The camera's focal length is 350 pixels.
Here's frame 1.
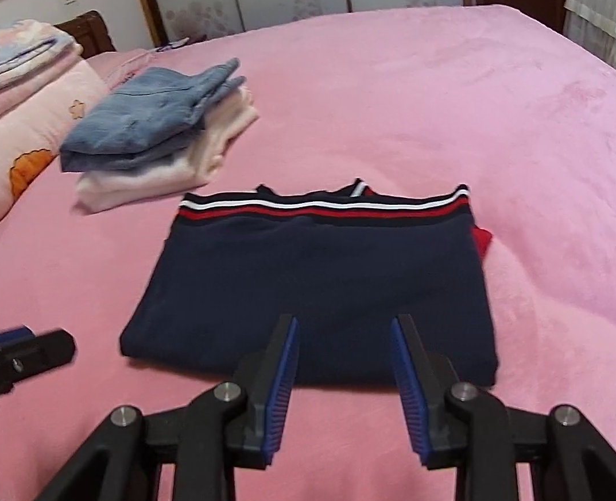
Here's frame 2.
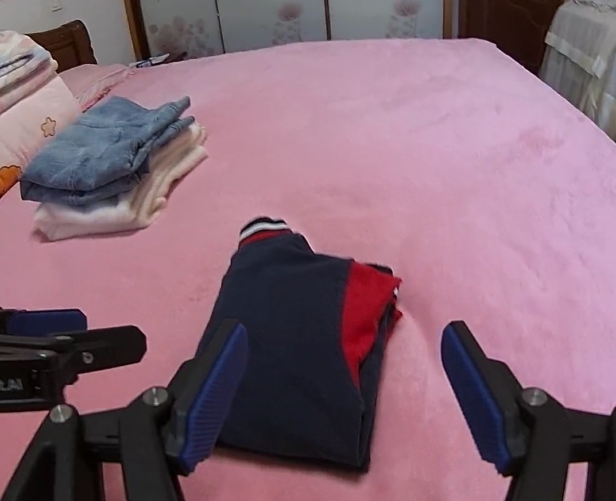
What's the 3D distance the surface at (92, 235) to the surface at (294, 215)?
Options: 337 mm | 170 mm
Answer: 337 mm
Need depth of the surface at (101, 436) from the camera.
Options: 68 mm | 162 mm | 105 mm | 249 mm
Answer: 68 mm
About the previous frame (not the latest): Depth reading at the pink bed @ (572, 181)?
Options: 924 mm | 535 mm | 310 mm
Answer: 310 mm
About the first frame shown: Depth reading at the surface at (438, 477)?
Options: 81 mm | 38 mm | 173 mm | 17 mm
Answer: 173 mm
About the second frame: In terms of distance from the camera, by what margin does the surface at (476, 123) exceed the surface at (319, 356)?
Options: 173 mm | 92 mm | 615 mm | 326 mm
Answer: 326 mm
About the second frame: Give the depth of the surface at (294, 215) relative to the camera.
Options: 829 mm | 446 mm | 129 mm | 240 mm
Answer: 446 mm
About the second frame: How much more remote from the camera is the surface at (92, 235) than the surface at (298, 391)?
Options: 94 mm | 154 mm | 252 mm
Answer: 252 mm
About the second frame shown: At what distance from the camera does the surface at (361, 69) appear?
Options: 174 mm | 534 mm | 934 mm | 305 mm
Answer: 934 mm
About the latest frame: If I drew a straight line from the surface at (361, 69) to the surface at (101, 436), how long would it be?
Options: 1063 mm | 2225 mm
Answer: 1063 mm
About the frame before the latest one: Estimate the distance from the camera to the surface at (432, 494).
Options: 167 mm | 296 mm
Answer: 167 mm
